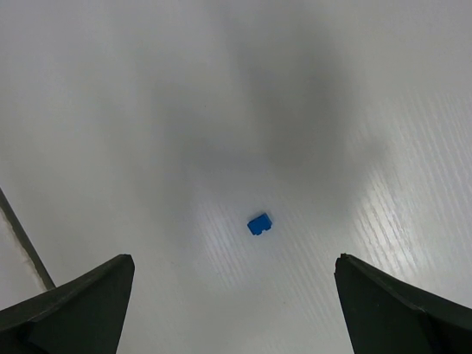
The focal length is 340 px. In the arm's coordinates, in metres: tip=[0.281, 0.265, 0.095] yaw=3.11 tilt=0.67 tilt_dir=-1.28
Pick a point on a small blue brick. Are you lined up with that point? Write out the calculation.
Small blue brick: pixel (261, 224)
Where the gripper would land if lowered straight down: (270, 208)
Gap right in the image ≈ -0.006 m
Gap up in the image ≈ -0.011 m
Image right, in the arm's axes = (cos(yaw), sin(yaw)) = (cos(3.11), sin(3.11)) = (-1.000, 0.032)
Image up, in the arm's axes = (-sin(yaw), cos(yaw)) = (-0.032, -1.000)
Move = gap right × image right + gap up × image up = -0.006 × (-1.000, 0.032) + (-0.011) × (-0.032, -1.000) = (0.006, 0.011) m
Goal = tip + move = (0.281, 0.265) + (0.006, 0.011) = (0.287, 0.276) m
Distance to move = √(0.006² + 0.011²) = 0.013 m
Lined up (within 0.02 m)? 0.013 < 0.02, so yes
